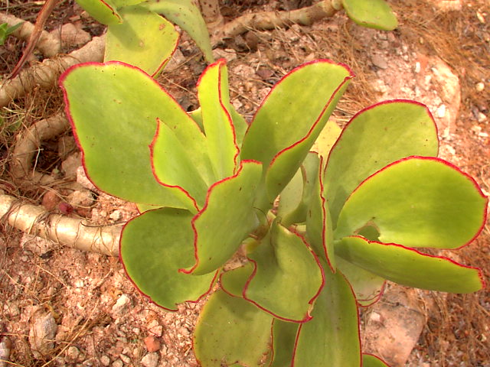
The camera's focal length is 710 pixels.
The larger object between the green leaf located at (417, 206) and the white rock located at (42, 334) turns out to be the green leaf.
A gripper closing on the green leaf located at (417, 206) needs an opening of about 0.053 metres.
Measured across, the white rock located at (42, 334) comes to 0.021 metres.
